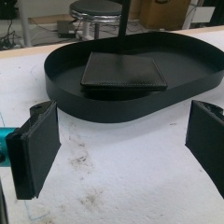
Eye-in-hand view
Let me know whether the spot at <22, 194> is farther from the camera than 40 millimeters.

Yep.

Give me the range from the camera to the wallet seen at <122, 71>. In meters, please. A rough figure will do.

About 0.26 meters.

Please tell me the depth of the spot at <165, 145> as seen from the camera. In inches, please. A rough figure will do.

About 8 inches.

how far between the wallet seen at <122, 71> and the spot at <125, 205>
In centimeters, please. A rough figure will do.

About 16 centimeters.

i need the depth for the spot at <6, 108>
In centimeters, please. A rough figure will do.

About 22 centimeters.

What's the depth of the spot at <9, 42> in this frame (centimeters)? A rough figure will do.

About 173 centimeters.

